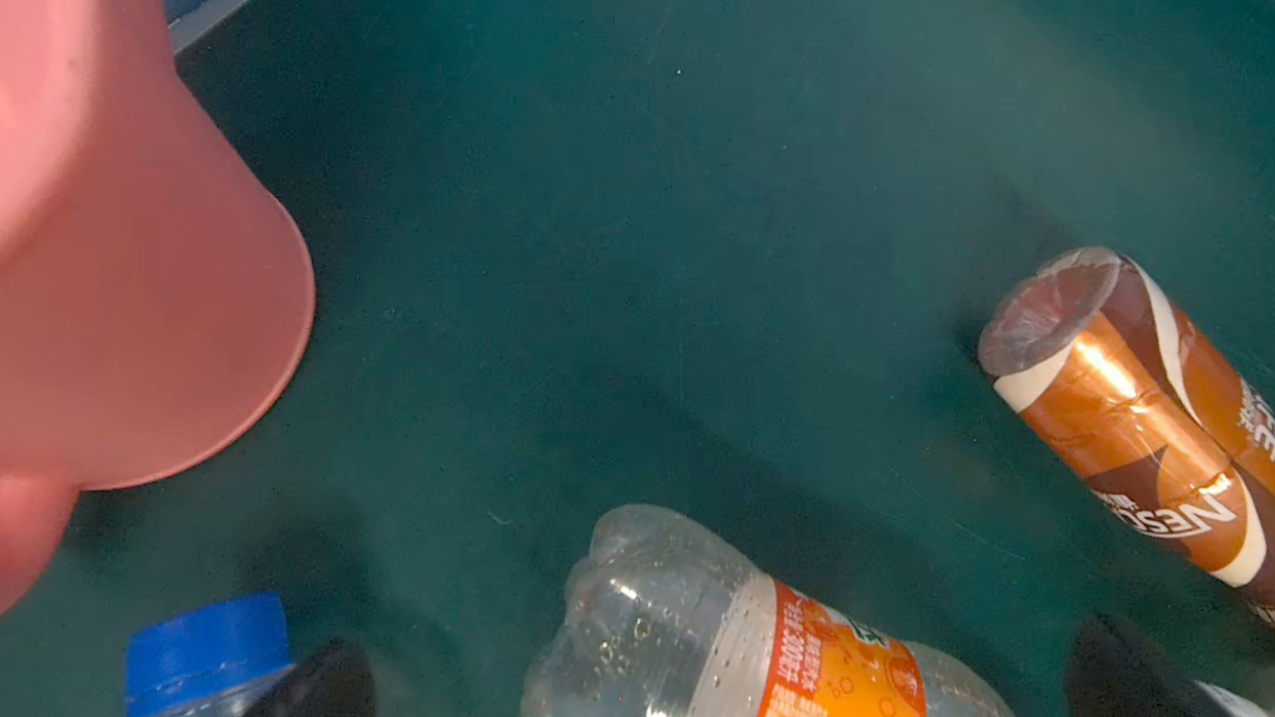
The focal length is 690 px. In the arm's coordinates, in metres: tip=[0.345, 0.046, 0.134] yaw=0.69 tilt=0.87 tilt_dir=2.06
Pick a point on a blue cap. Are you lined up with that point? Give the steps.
Blue cap: pixel (205, 652)
Going straight down, the gripper lands at: (622, 618)
Gap right in the picture ≈ -0.089 m
Gap up in the picture ≈ -0.006 m
Picture right, in the arm's axes = (cos(yaw), sin(yaw)) = (cos(0.69), sin(0.69)) = (0.771, 0.637)
Picture up, in the arm's axes = (-sin(yaw), cos(yaw)) = (-0.637, 0.771)
Move = gap right × picture right + gap up × picture up = -0.089 × (0.771, 0.637) + (-0.006) × (-0.637, 0.771) = (-0.065, -0.061) m
Goal = tip + move = (0.345, 0.046) + (-0.065, -0.061) = (0.280, -0.015) m
Length of the move = √((-0.065)² + (-0.061)²) = 0.089 m
Lined up (within 0.02 m)? 0.089 ≥ 0.02, so no
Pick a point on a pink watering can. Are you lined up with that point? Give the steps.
Pink watering can: pixel (28, 268)
Going straight down, the gripper lands at: (622, 618)
Gap right in the picture ≈ -0.102 m
Gap up in the picture ≈ 0.051 m
Picture right, in the arm's axes = (cos(yaw), sin(yaw)) = (cos(0.69), sin(0.69)) = (0.771, 0.637)
Picture up, in the arm's axes = (-sin(yaw), cos(yaw)) = (-0.637, 0.771)
Move = gap right × picture right + gap up × picture up = -0.102 × (0.771, 0.637) + 0.051 × (-0.637, 0.771) = (-0.111, -0.026) m
Goal = tip + move = (0.345, 0.046) + (-0.111, -0.026) = (0.234, 0.020) m
Length of the move = √((-0.111)² + (-0.026)²) = 0.114 m
Lined up (within 0.02 m)? 0.114 ≥ 0.02, so no
